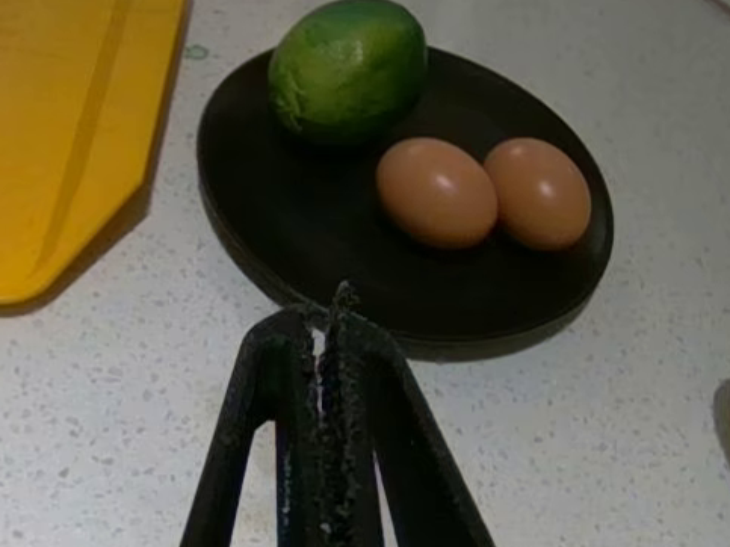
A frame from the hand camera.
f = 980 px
How wide is the egg seen at (436, 188) where the fingers would close on it? -> 0.06 m
Along the viewing direction, how far away is the black dish seen at (309, 233)? -> 0.45 m
Tell me the distance from the viewpoint to the egg seen at (436, 188). -> 0.43 m
